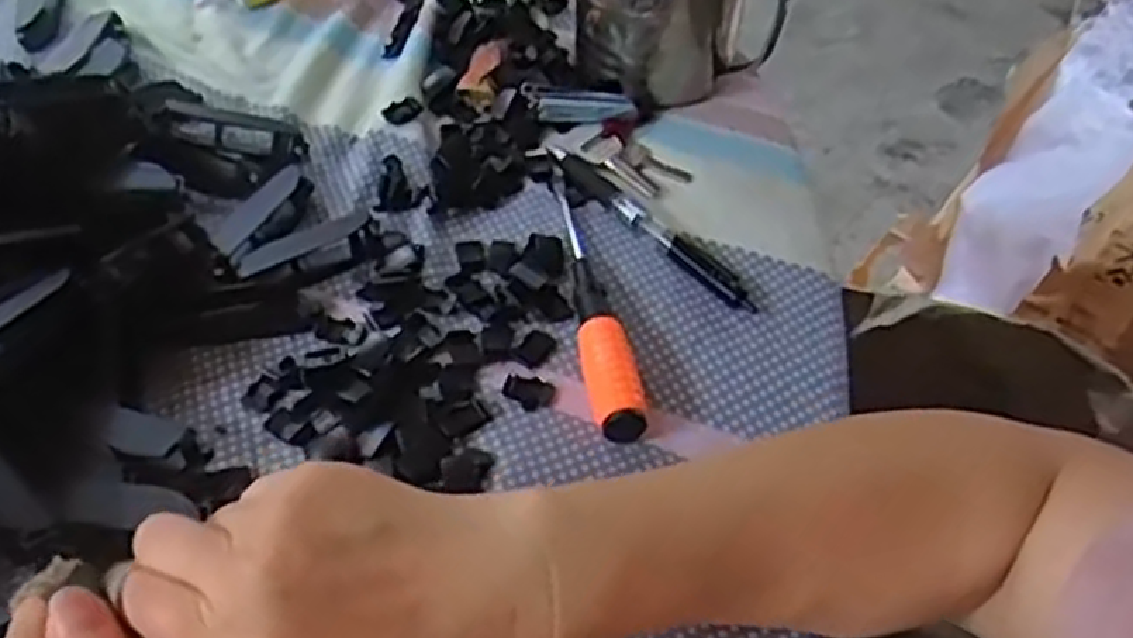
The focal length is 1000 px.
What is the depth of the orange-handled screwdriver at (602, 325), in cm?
44.1
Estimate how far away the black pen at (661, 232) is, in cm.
47.4
